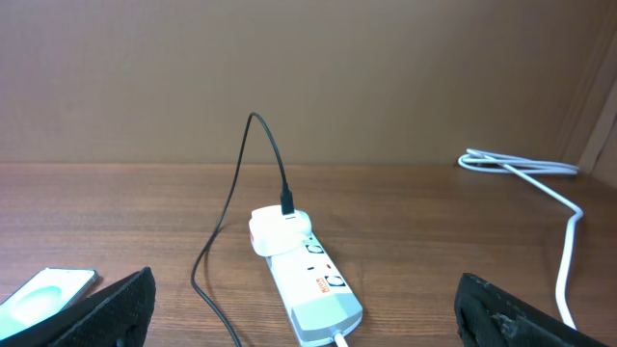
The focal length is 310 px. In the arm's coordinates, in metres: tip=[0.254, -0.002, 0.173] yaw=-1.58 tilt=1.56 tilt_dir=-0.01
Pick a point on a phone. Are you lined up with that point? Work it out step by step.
Phone: pixel (56, 285)
Going straight down, the gripper lands: below the picture
Gap right in the picture ≈ -0.266 m
Gap up in the picture ≈ 0.172 m
Picture right, in the arm's axes = (cos(yaw), sin(yaw)) = (cos(-1.58), sin(-1.58)) = (-0.009, -1.000)
Picture up, in the arm's axes = (-sin(yaw), cos(yaw)) = (1.000, -0.009)
Move = gap right × picture right + gap up × picture up = -0.266 × (-0.009, -1.000) + 0.172 × (1.000, -0.009) = (0.174, 0.264) m
New position = tip + move = (0.254, -0.002) + (0.174, 0.264) = (0.428, 0.262) m
Length of the move = √(0.174² + 0.264²) = 0.316 m
Lined up (within 0.02 m)? 0.316 ≥ 0.02, so no
